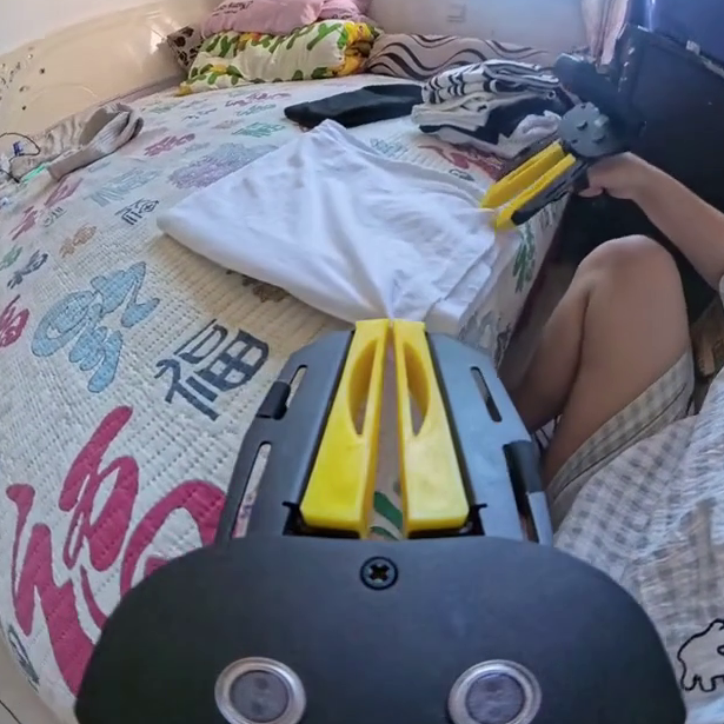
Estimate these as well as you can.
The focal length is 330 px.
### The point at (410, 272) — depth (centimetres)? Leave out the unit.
27.5

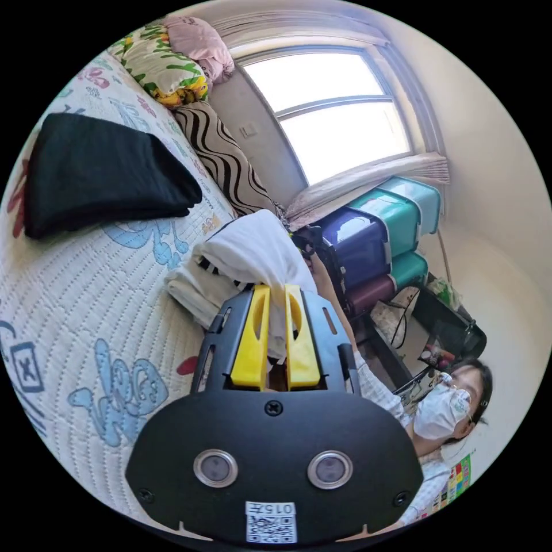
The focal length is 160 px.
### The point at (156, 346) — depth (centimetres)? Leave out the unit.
12.8

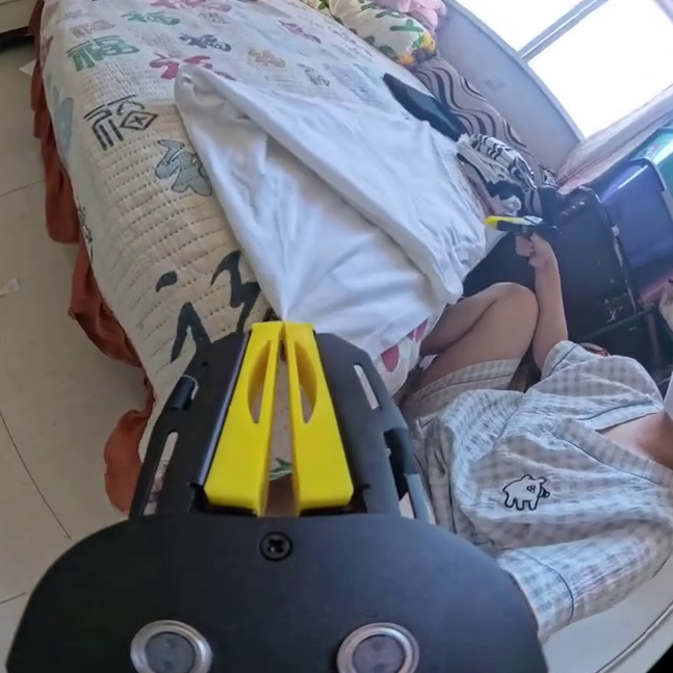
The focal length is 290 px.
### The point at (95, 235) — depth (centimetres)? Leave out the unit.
19.5

